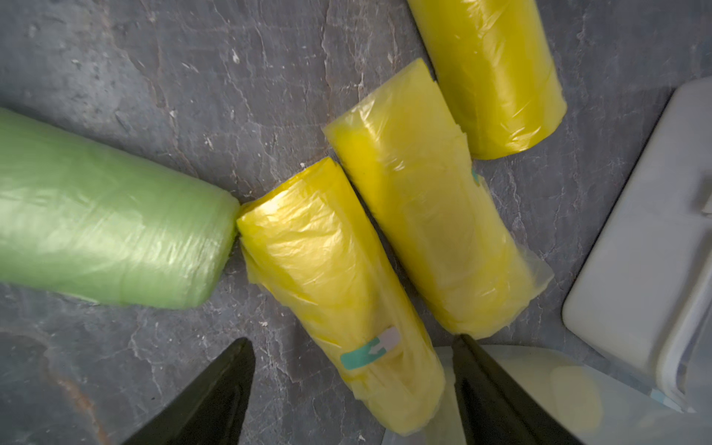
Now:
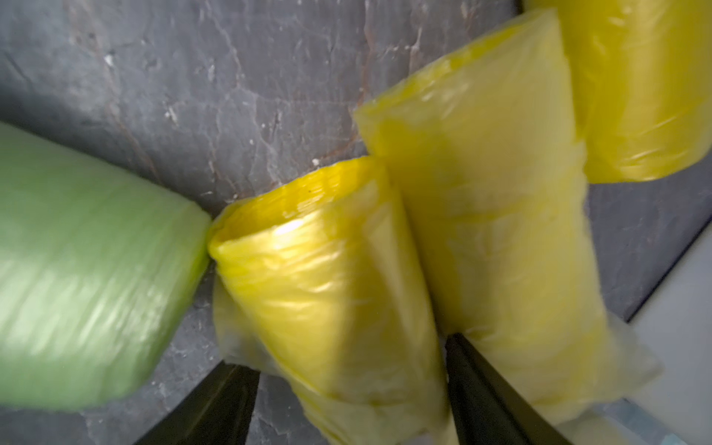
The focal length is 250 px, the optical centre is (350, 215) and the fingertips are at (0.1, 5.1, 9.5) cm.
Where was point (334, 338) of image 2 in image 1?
[318, 260]
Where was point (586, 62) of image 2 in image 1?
[465, 82]
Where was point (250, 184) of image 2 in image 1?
[260, 183]
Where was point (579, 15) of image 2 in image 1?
[453, 55]
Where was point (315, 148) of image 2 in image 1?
[301, 155]
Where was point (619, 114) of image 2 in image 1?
[493, 110]
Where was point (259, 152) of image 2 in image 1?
[264, 161]
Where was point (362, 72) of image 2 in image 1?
[327, 104]
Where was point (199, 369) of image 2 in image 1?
[230, 324]
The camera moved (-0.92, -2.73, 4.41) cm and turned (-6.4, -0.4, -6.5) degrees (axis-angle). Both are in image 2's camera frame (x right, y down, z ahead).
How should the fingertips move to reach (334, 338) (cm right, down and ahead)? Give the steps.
In image 1: (318, 260)
Lens distortion: small
With the camera's turn undone = (318, 260) rotated by (6.4, 0.4, 6.5) degrees = (317, 228)
Shift in y = 228 - 338 = -110 px
Pixels from centre = 228 - 215 = 13 px
Depth = (focal length * move down - pixels from centre * move ahead) / shift = (250 * (-2.73) - 13 * 4.41) / (-110) = (-682.5 - 57.33) / (-110) = -739.83 / (-110) = 6.7 cm
Right of the camera: about -0.4 cm
Down from the camera: about 3.1 cm
From the fingertips = (right, down, depth) - fingertips = (-0.4, 3.1, 6.7) - (0.1, 5.1, 9.5) = (-0.5, -2.0, -2.8) cm
Would closing now pinch that exact spot? no
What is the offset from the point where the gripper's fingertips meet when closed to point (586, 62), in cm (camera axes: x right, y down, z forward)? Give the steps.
In image 1: (465, 82)
Lens distortion: small
With the camera's turn undone = (465, 82) rotated by (6.4, 0.4, 6.5) degrees = (492, 59)
Shift in x = 492 - 586 = -94 px
Pixels from centre = 492 - 350 = 142 px
Depth = (focal length * move right - pixels from centre * move ahead) / shift = (250 * (-0.92) - 142 * 4.41) / (-94) = (-230 - 626.22) / (-94) = -856.22 / (-94) = 9.1 cm
Right of the camera: about 8.7 cm
Down from the camera: about -5.2 cm
From the fingertips = (right, down, depth) - fingertips = (8.7, -5.2, 9.1) - (0.1, 5.1, 9.5) = (8.6, -10.3, -0.4) cm
Would closing now pinch that exact spot? no
